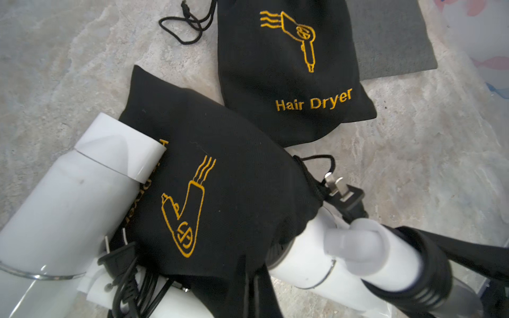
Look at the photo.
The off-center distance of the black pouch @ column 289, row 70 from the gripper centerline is 0.040 meters right.
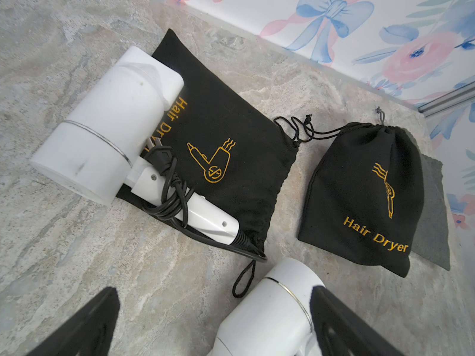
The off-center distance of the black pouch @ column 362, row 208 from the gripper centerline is 0.214 meters right.
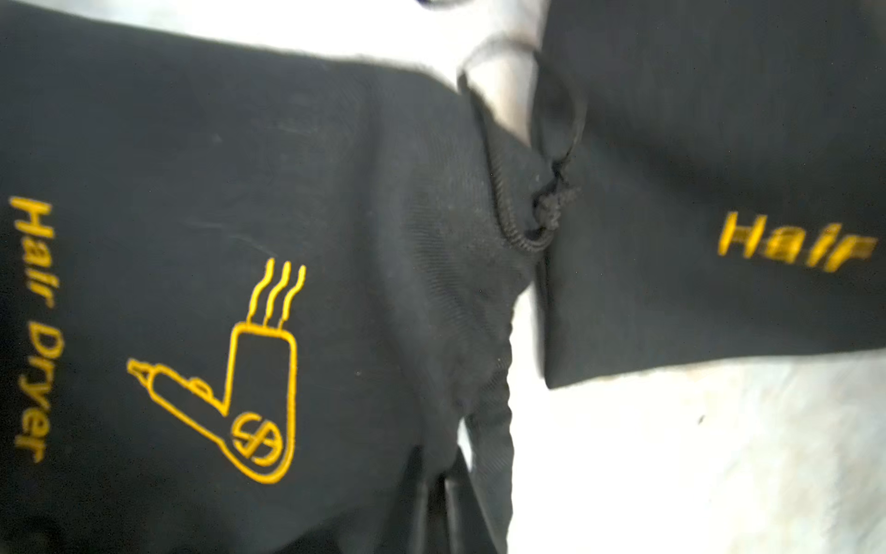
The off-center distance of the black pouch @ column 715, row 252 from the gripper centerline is 0.101 meters right.
